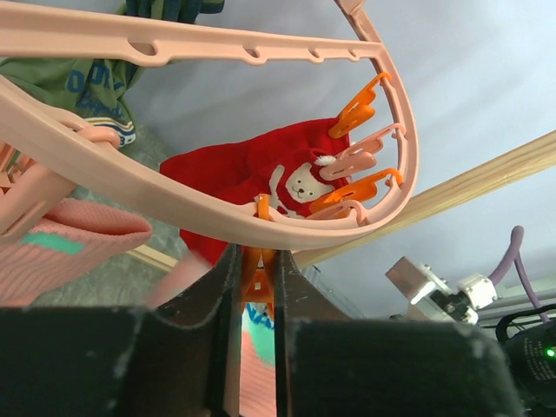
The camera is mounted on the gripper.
For my depth test, please say which of the point at (426, 141) and the red sock at (278, 178) is the farther object.

the point at (426, 141)

How far is the olive green sock at (79, 87) from where the picture was taken?

41.6cm

Find the real distance, not the image one, between the point at (426, 141) and the orange clip at (258, 278).

46.4cm

